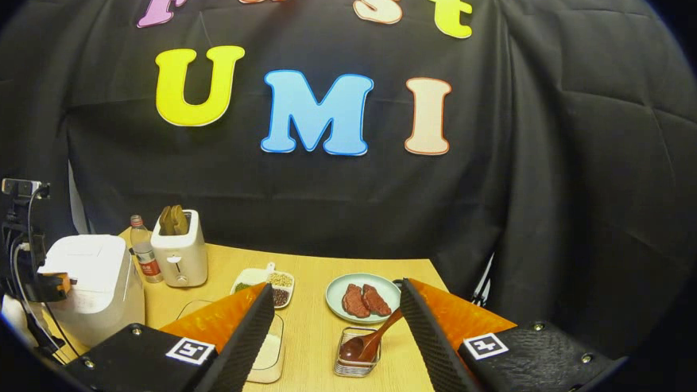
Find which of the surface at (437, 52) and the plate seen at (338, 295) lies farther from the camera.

The surface at (437, 52).

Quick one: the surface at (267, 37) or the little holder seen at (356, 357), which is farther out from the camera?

The surface at (267, 37).

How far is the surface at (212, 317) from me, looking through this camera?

95mm.

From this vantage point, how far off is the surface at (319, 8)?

649mm.

